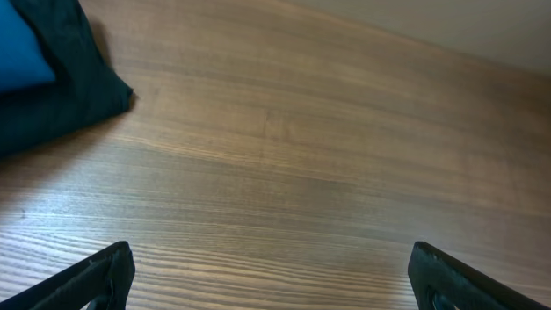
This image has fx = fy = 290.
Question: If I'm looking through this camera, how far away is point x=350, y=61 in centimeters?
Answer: 55.3

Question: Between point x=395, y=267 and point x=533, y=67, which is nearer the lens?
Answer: point x=395, y=267

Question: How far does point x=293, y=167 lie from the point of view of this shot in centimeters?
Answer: 41.9

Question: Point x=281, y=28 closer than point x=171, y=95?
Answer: No

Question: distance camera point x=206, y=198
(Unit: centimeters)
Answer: 36.5

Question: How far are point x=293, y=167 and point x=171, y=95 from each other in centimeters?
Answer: 20.7

